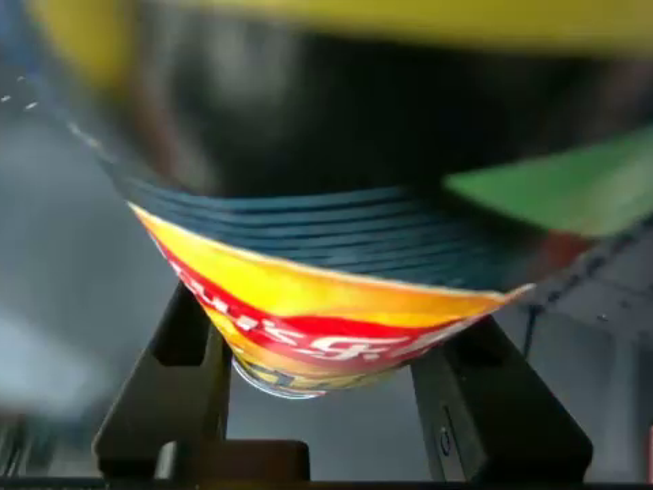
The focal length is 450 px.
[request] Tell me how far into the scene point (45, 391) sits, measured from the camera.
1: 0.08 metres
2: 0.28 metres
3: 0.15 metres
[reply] 2: 0.28 metres
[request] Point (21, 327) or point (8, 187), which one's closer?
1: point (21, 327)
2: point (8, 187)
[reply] 1: point (21, 327)
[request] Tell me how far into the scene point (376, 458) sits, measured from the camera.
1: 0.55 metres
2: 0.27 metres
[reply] 2: 0.27 metres
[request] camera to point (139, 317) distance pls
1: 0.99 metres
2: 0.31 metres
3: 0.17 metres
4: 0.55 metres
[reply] 2: 0.31 metres
